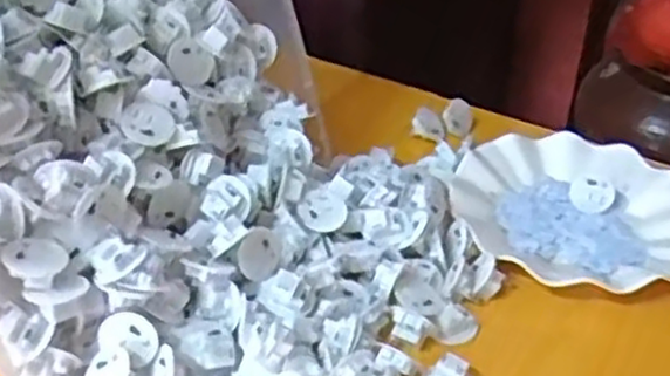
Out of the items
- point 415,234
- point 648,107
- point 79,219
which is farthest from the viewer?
point 648,107

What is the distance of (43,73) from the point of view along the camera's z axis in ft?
1.636

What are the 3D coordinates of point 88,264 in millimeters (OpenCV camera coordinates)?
(-137, 42, 473)

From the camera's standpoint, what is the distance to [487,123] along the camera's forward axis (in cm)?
76.8

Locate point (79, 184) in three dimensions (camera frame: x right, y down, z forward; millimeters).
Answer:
(-140, -2, 465)

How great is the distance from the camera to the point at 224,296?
506mm

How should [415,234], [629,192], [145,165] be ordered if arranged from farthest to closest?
[629,192]
[415,234]
[145,165]

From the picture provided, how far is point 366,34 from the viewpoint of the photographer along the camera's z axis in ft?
4.698

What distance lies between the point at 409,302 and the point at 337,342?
61 millimetres

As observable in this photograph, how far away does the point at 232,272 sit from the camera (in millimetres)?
512

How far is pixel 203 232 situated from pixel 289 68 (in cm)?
15.9

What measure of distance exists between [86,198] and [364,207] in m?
0.197

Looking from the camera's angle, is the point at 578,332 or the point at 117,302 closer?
the point at 117,302

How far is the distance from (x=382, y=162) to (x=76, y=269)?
0.260m

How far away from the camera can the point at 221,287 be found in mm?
506

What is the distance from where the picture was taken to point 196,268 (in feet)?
1.640

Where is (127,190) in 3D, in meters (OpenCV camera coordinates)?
(-0.121, 0.001, 0.495)

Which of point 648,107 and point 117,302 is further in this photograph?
point 648,107

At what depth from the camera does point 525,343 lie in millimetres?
546

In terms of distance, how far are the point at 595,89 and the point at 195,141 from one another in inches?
34.87

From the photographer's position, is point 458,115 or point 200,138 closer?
point 200,138

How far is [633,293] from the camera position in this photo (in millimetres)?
549

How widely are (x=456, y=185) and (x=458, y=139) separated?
107 millimetres
